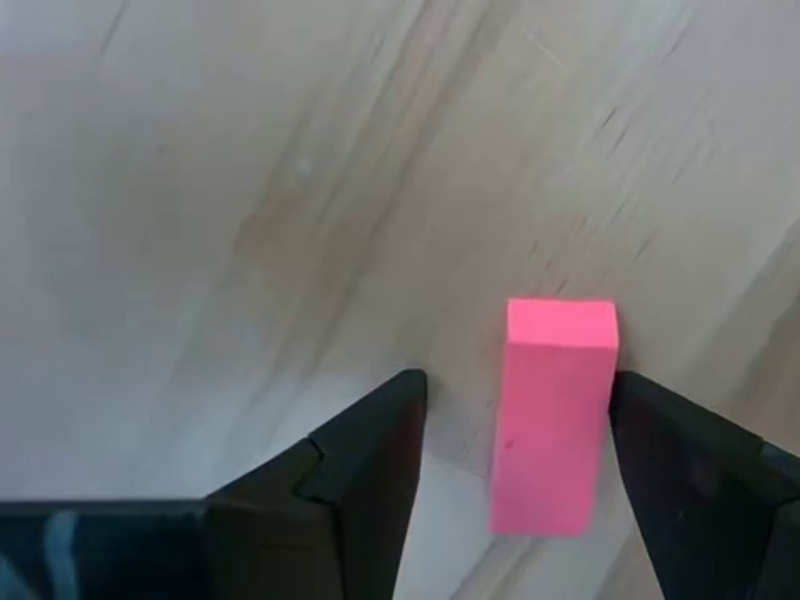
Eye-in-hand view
[request] In 3D, how far are the fingertips from the pink eraser @ column 552, row 415 (cm)? Round it.
[reply] 1cm.
